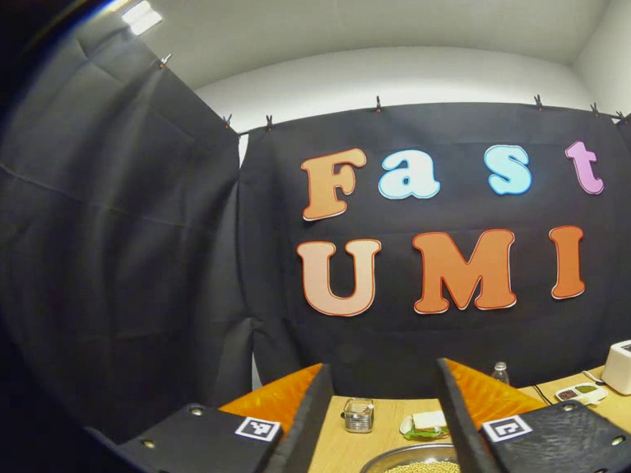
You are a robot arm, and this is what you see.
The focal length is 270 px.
the spot at pixel x=399, y=280 depth value (centimetres)	80.3
the spot at pixel x=583, y=309 camera range (centimetres)	49.0
real distance the spot at pixel x=399, y=280 to the spot at pixel x=443, y=328 (centimetres)	23.5
